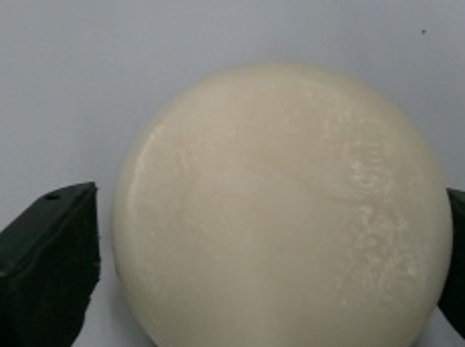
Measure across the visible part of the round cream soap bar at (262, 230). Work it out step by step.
Physical size ≈ 5.8 cm
Endpoints: (114, 230), (451, 230)
Size in the image = 451 - 114 = 337 px
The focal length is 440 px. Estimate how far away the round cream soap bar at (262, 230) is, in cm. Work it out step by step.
Depth = focal length * physical size / size in the image = 440 * 5.8 / 337 = 7.6 cm
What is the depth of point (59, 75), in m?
0.121
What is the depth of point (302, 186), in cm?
7.7
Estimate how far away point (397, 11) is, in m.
0.122
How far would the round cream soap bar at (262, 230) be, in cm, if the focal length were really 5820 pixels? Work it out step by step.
Depth = focal length * physical size / size in the image = 5820 * 5.8 / 337 = 100.2 cm
